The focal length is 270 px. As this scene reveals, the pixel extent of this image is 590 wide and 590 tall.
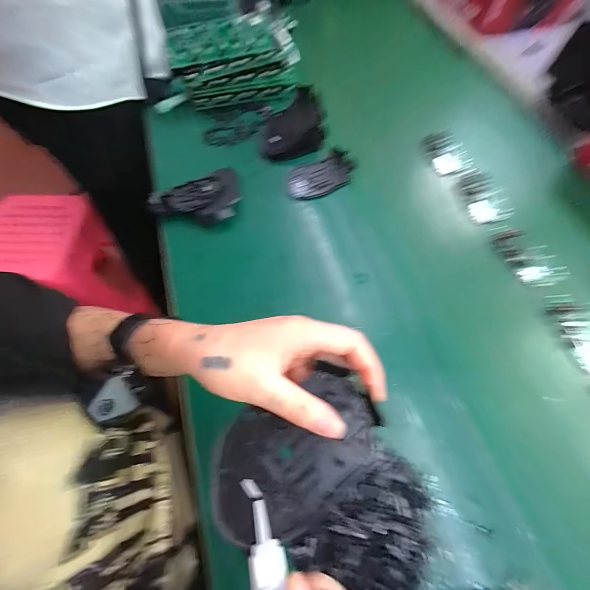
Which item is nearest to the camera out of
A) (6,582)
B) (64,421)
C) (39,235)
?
(6,582)

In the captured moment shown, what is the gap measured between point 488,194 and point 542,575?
445 millimetres

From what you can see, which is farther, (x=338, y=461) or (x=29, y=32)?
(x=29, y=32)

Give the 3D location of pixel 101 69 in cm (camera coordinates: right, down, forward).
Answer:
(-32.2, -37.6, 44.5)

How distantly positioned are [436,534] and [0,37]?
81.5 cm

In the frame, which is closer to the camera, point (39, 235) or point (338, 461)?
point (338, 461)

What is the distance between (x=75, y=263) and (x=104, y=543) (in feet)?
2.950

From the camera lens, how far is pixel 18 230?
0.770 metres

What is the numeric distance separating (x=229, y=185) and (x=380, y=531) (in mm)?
464

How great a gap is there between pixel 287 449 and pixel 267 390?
0.043 m

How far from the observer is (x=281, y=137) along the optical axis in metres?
0.447

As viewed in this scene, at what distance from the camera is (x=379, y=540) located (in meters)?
0.244

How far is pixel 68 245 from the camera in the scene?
80.5cm

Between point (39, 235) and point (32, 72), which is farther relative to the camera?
point (39, 235)

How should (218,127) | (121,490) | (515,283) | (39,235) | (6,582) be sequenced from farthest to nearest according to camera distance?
(39,235)
(218,127)
(515,283)
(121,490)
(6,582)

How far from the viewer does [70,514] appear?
177mm

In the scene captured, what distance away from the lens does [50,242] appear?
0.782 m

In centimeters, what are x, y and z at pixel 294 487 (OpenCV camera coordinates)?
(0.0, 11.8, 16.3)

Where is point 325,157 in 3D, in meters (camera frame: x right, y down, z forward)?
(0.050, -0.228, 0.444)

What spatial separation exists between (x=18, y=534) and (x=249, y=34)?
2.247 feet

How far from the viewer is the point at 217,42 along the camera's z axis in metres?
0.483

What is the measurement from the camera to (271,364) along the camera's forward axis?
17.0 cm

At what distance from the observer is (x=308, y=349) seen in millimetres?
181
